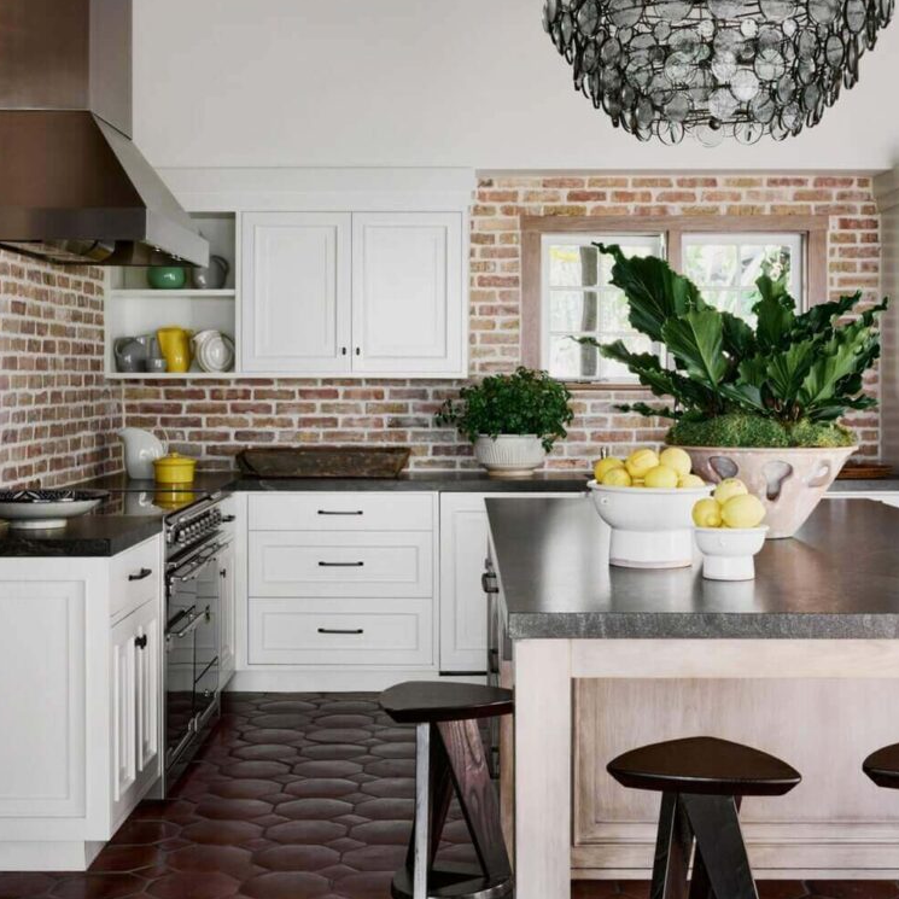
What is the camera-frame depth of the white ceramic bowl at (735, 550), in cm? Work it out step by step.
Edges: (694, 535), (767, 535)
Real span across the line of sight ~ 15.2 cm
Apparent span = 767 - 694 = 73 px
Focal length ~ 1580 px
Depth = focal length * real span / apparent span = 1580 * 15.2 / 73 = 329.0 cm
